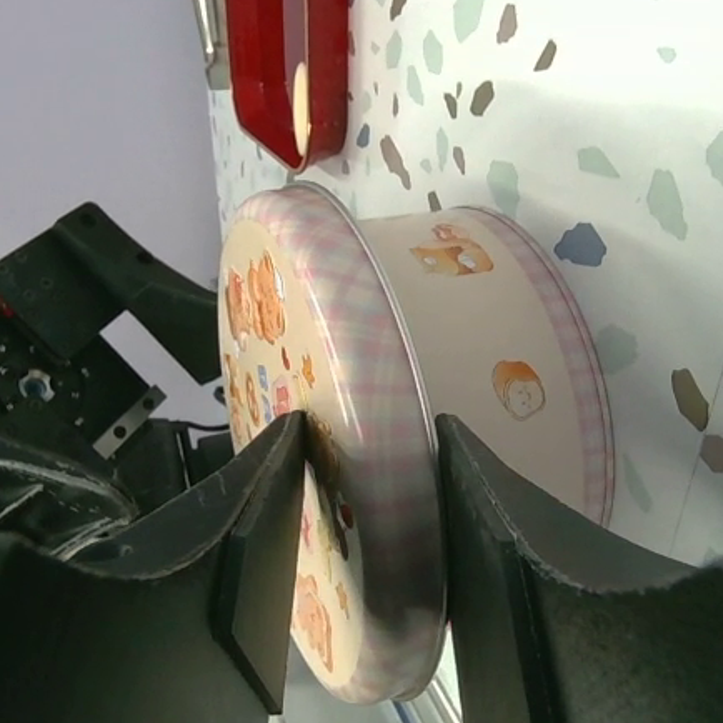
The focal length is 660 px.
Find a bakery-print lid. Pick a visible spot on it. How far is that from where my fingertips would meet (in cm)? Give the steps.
Where the fingertips would meet: pixel (370, 430), depth ≈ 14.9 cm
Bakery-print lid: pixel (314, 337), depth ≈ 13.3 cm
Forward = object depth − fingertip depth = 13.3 − 14.9 = -1.6 cm
Right of the fingertips ≈ -1.1 cm
Down from the fingertips ≈ -2.1 cm
Total distance = √(forward² + right² + down²) = √((-1.6)² + (-1.1)² + (-2.1)²) = 2.9 cm
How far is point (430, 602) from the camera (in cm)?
13.0
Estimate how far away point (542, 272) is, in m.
0.175
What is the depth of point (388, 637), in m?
0.133
